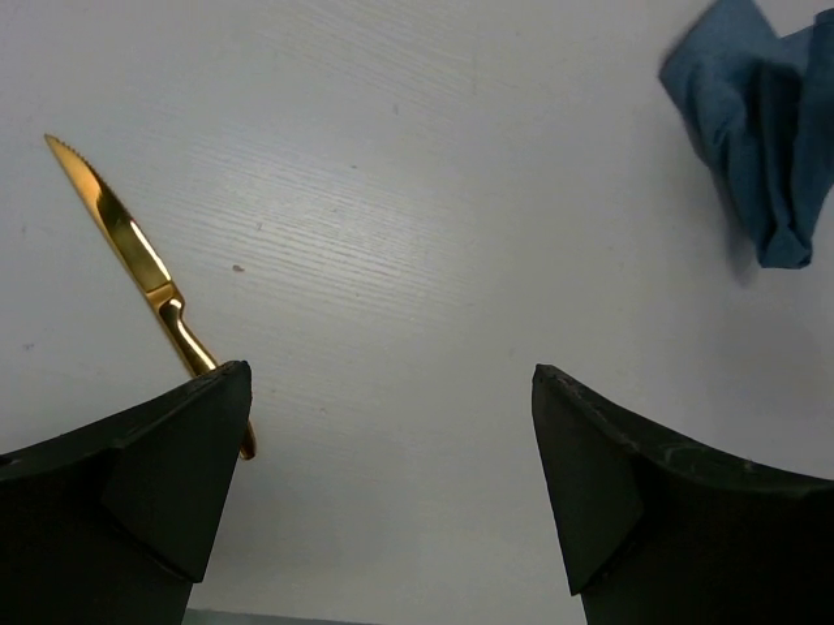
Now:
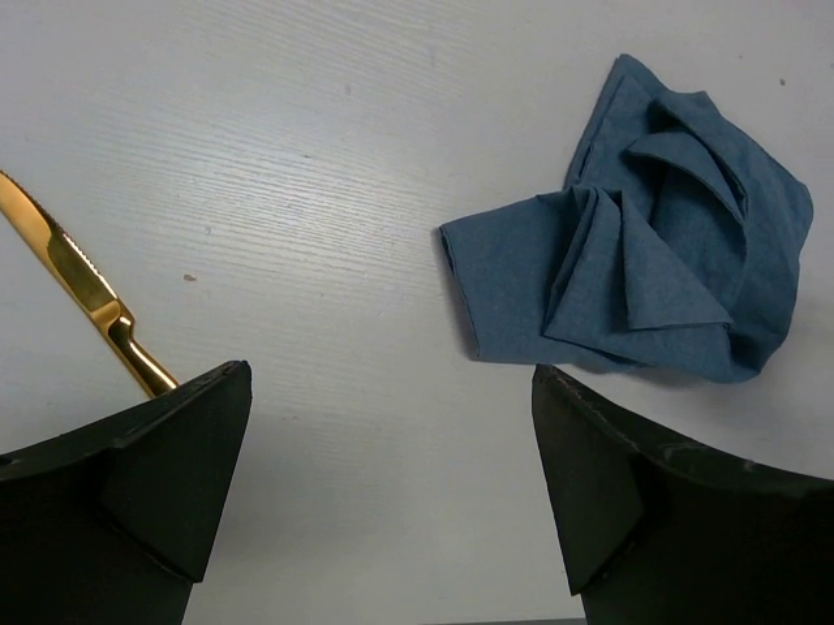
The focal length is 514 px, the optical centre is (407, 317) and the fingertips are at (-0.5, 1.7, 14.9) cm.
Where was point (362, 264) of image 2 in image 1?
[397, 270]
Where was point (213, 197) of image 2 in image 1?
[266, 196]
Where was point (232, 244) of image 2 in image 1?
[280, 240]
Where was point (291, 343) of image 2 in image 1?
[323, 338]
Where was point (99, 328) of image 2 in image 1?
[153, 308]
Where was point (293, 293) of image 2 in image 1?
[331, 291]
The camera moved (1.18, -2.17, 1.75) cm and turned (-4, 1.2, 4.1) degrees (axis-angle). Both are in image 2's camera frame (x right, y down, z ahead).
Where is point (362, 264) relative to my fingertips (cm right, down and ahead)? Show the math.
Match in image 1: (397, 270)
Lens distortion: small
With the camera's turn undone = (397, 270) rotated by (4, -1.2, -4.1) degrees = (381, 235)
Shift in y = 235 - 264 = -29 px
Pixels from centre = 235 - 317 = -82 px
Depth = (focal length × move down - pixels from centre × move ahead) / shift = (514 × (-2.17) - (-82) × 1.75) / (-29) = (-1115.38 - (-143.5)) / (-29) = -971.88 / (-29) = 33.5 cm
Right of the camera = (x - centre x) × depth / focal length = (362 - 407) × 33.5 / 514 = -2.9 cm
Down from the camera = (y - centre y) × depth / focal length = (264 - 317) × 33.5 / 514 = -3.5 cm
Offset = (right, down, depth) - fingertips = (-2.9, -3.5, 33.5) - (-0.5, 1.7, 14.9) = (-2.4, -5.2, 18.6) cm
Between the fingers? no
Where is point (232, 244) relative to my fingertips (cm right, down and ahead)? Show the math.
Match in image 1: (280, 240)
Lens distortion: small
With the camera's turn undone = (280, 240) rotated by (4, -1.2, -4.1) degrees = (260, 212)
Shift in y = 212 - 244 = -32 px
Pixels from centre = 212 - 317 = -105 px
Depth = (focal length × move down - pixels from centre × move ahead) / shift = (514 × (-2.17) - (-105) × 1.75) / (-32) = (-1115.38 - (-183.75)) / (-32) = -931.63 / (-32) = 29.1 cm
Right of the camera = (x - centre x) × depth / focal length = (232 - 407) × 29.1 / 514 = -9.9 cm
Down from the camera = (y - centre y) × depth / focal length = (244 - 317) × 29.1 / 514 = -4.1 cm
Offset = (right, down, depth) - fingertips = (-9.9, -4.1, 29.1) - (-0.5, 1.7, 14.9) = (-9.4, -5.8, 14.2) cm
Between the fingers? no
